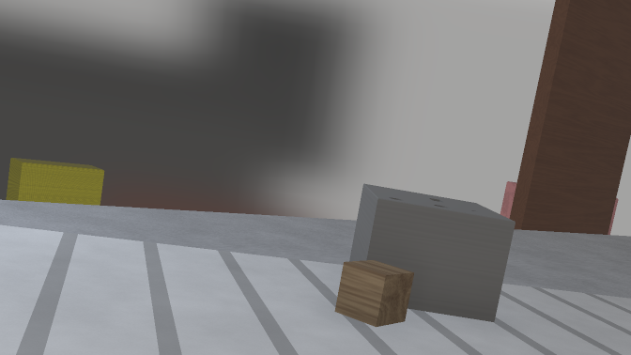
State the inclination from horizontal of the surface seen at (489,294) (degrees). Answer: ~90°
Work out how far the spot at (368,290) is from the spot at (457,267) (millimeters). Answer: ~85 millimetres
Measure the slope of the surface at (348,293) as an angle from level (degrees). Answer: ~90°
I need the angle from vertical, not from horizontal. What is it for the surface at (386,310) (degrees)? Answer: ~0°
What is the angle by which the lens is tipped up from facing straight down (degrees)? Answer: ~86°
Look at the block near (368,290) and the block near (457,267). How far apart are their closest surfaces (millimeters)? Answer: ~15 millimetres
